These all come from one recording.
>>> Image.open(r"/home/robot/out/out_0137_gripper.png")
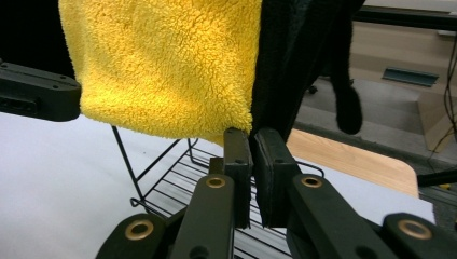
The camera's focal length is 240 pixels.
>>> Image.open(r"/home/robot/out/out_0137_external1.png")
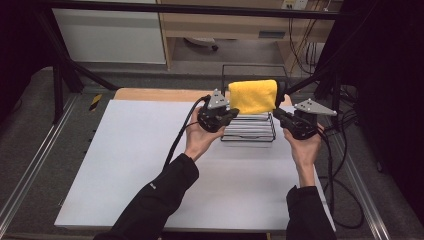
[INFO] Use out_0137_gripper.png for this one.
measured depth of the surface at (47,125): 459 mm
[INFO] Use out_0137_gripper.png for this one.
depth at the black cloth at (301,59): 112 mm
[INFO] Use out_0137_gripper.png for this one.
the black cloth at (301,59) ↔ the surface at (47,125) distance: 524 mm
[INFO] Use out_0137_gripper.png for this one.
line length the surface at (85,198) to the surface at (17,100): 241 mm
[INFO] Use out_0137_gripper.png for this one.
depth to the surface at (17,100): 130 mm
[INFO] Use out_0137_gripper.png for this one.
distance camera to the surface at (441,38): 1012 mm
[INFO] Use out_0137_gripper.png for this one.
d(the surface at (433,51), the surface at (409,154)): 538 mm
